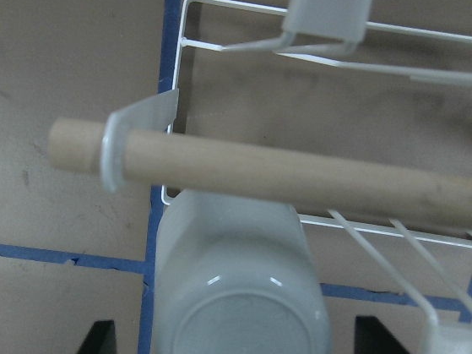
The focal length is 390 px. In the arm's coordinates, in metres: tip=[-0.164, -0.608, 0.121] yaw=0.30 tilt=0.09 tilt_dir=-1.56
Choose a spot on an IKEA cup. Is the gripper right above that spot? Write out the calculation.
IKEA cup: pixel (241, 320)
Where the gripper would land: (232, 327)
Offset right in the picture ≈ 0.001 m
Offset up in the picture ≈ 0.025 m
Picture right, in the arm's axes = (cos(yaw), sin(yaw)) = (cos(0.30), sin(0.30)) = (0.955, 0.296)
Picture up, in the arm's axes = (-sin(yaw), cos(yaw)) = (-0.296, 0.955)
Move = offset right · picture right + offset up · picture up = 0.001 · (0.955, 0.296) + 0.025 · (-0.296, 0.955) = (-0.006, 0.024) m
Target = tip + move = (-0.164, -0.608) + (-0.006, 0.024) = (-0.170, -0.584) m
Distance to move = √((-0.006)² + 0.024²) = 0.025 m
Lined up (within 0.02 m)? 0.025 ≥ 0.02, so no
